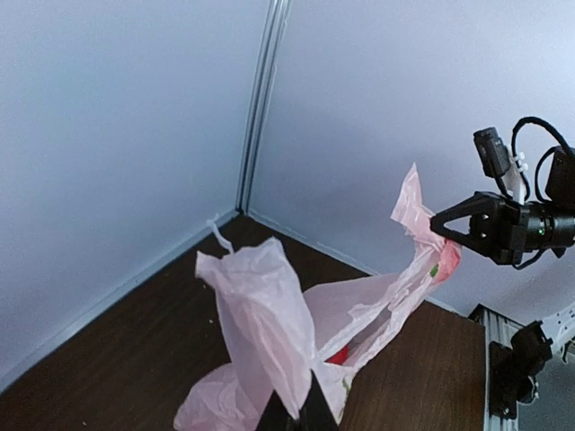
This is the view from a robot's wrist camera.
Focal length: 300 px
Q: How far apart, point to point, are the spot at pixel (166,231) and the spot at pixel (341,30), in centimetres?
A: 57 centimetres.
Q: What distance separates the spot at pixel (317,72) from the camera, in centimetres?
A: 62 centimetres.
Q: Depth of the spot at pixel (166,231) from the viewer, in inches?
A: 23 inches.
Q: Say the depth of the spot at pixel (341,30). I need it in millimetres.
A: 554 millimetres.
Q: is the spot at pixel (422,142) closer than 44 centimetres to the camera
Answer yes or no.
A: No.
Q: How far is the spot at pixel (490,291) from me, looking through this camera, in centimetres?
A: 65 centimetres.
